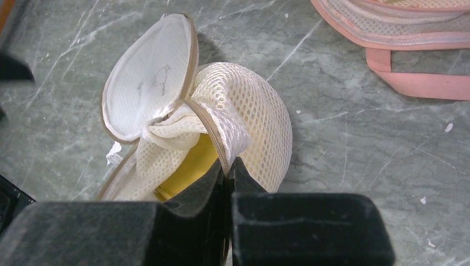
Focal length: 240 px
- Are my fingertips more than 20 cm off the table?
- No.
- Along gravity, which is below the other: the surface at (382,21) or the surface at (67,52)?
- The surface at (67,52).
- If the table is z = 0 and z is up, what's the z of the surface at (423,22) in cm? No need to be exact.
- 3 cm.
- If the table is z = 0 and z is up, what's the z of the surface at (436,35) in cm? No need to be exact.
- 3 cm.
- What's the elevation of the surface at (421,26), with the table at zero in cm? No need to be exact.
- 3 cm.
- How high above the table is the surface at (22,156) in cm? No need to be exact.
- 0 cm.
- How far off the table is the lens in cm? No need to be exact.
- 25 cm.
